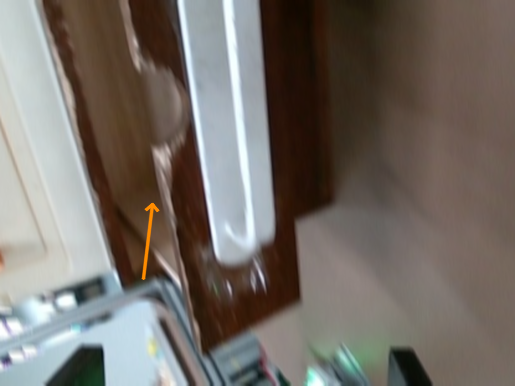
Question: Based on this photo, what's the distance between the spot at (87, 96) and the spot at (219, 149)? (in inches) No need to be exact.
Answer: 5 inches

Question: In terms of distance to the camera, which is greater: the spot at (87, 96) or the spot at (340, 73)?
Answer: The spot at (340, 73) is the more distant one.

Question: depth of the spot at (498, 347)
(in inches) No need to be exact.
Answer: Looks like 14 inches.

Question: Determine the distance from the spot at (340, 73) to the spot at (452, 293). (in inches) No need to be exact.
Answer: roughly 8 inches

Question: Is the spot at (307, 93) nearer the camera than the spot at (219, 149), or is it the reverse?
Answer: The spot at (219, 149).

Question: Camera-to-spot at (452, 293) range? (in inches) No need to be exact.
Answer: It's 15 inches away.

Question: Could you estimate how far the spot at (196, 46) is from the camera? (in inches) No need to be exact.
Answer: That's 9 inches.

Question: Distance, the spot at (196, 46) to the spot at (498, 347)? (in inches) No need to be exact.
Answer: It's about 12 inches.

